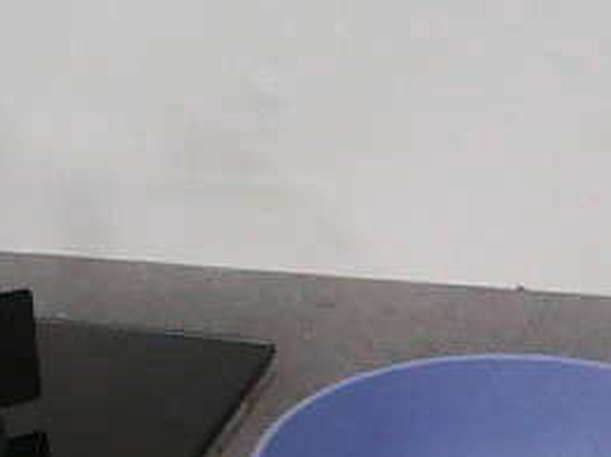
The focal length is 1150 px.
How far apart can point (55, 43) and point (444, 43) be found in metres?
0.212

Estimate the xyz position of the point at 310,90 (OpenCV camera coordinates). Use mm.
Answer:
(2, -73, 611)

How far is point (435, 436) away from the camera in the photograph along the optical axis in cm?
38.0

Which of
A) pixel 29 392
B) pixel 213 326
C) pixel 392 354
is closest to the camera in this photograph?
pixel 29 392

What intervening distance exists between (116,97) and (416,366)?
320 mm

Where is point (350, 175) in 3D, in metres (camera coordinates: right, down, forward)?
(0.024, -0.028, 0.622)

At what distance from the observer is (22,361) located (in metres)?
0.458

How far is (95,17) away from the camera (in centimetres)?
62.3

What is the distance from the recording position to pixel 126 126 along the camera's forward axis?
0.640 meters

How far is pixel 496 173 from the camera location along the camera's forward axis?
60.4cm

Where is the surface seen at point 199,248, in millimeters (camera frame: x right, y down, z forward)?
(-61, 11, 656)

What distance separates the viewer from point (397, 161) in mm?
614

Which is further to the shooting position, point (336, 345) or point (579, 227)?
point (579, 227)

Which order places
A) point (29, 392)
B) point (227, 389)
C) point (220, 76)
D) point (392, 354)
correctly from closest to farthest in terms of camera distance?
point (29, 392) < point (227, 389) < point (392, 354) < point (220, 76)

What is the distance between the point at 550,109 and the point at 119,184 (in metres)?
0.241

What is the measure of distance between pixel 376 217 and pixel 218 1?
143 millimetres

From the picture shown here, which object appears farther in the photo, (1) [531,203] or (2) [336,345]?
(1) [531,203]

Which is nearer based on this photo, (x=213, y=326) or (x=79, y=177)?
(x=213, y=326)

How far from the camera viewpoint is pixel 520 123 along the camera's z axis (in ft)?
1.946

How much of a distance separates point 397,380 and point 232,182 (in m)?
0.285

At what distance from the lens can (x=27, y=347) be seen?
45.8 centimetres

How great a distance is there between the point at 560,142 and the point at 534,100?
0.026 m

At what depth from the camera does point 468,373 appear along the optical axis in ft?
1.236
